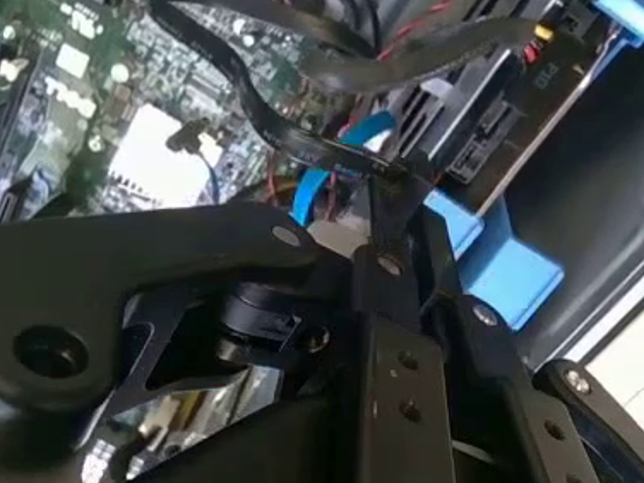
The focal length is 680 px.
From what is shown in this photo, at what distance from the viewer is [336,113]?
0.325 m

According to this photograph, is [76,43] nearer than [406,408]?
No

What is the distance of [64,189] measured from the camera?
0.370 metres

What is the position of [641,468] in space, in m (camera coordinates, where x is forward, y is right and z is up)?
(0.098, 0.048, -0.034)

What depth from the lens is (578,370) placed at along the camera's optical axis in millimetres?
117

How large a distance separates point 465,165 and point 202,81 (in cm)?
17.6

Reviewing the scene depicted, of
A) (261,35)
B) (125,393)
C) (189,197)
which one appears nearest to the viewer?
(125,393)

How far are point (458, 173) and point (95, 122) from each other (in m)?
0.220

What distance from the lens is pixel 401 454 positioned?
0.076m

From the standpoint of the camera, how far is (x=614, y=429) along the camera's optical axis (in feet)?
0.342

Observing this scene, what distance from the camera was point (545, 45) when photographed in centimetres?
17.3

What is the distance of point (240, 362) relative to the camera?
110 millimetres

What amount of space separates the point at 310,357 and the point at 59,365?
46mm

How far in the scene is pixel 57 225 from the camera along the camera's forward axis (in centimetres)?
8.9

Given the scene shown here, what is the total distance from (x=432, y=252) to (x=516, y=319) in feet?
0.281

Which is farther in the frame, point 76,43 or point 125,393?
point 76,43

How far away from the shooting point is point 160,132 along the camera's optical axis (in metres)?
0.344

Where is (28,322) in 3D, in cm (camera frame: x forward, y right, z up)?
(7.4, -3.1, -0.9)

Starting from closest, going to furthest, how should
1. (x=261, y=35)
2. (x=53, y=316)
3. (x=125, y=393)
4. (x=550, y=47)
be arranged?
(x=53, y=316) → (x=125, y=393) → (x=550, y=47) → (x=261, y=35)

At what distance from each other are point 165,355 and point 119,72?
257 mm

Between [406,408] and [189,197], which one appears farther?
[189,197]

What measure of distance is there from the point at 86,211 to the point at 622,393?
0.329 metres

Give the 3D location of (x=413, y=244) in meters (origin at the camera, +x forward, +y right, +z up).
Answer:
(0.148, 0.020, -0.001)
